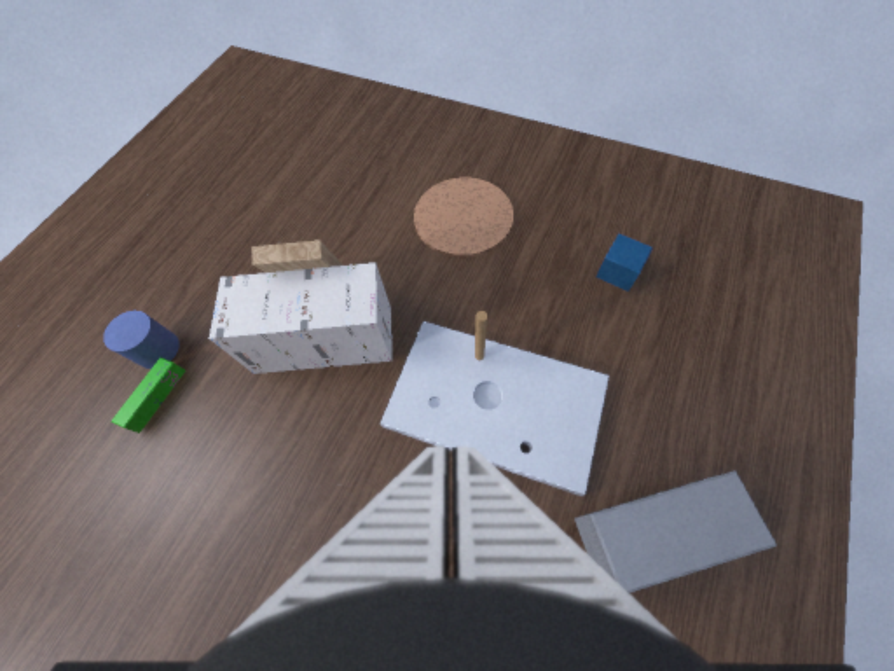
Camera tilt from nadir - 26°
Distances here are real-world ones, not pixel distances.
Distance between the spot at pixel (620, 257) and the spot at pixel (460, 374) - 0.148 metres
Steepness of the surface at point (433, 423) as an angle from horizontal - 0°
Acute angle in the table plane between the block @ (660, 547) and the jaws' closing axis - 15°
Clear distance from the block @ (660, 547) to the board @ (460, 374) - 0.011 metres
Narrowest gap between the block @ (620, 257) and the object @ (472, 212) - 0.081 metres
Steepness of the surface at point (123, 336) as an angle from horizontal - 0°
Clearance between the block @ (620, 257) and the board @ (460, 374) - 0.078 metres
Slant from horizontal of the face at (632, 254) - 0°
